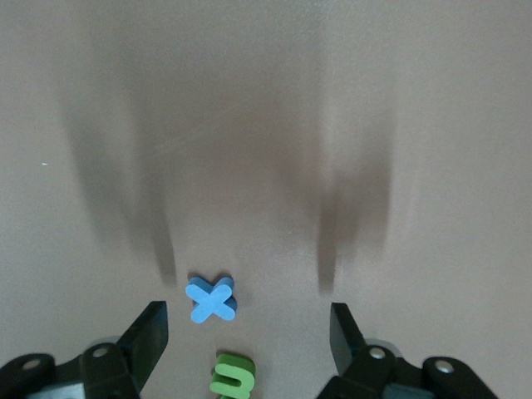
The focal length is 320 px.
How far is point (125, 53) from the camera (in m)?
0.137
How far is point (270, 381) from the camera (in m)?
0.192
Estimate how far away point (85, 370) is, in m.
0.098
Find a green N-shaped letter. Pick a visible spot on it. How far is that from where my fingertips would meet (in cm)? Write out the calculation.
Where the fingertips would meet: at (248, 324), depth ≈ 16.4 cm
Green N-shaped letter: at (233, 378), depth ≈ 18.8 cm
Ahead = object depth - fingertip depth = 18.8 - 16.4 = 2.4 cm
Right of the fingertips ≈ -1.0 cm
Down from the fingertips ≈ 4.1 cm
Distance = sqrt(ahead^2 + right^2 + down^2) = sqrt(2.4^2 + (-1.0)^2 + 4.1^2) = 4.9 cm
